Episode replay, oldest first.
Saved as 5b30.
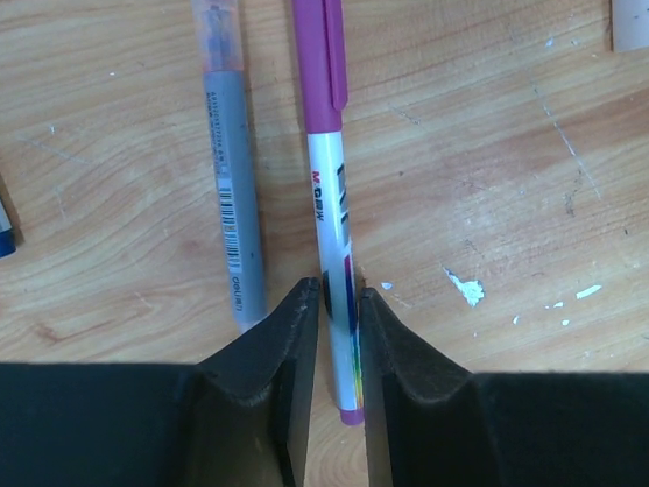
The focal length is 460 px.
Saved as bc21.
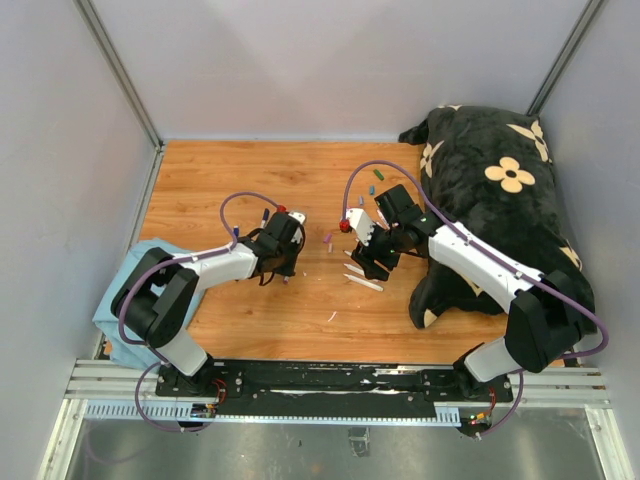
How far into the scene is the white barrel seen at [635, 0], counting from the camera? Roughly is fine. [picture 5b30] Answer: 5 inches.
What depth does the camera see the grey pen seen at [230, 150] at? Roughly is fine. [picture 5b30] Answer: 5 inches.
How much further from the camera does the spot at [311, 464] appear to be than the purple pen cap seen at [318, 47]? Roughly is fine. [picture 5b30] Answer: 2 inches.
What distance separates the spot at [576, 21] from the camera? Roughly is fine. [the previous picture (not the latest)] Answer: 5 inches.
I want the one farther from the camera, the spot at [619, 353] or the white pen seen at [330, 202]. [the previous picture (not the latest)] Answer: The spot at [619, 353].
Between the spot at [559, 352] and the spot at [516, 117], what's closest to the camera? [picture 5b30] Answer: The spot at [516, 117].
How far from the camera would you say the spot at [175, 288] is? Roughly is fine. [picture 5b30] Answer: 6 inches.
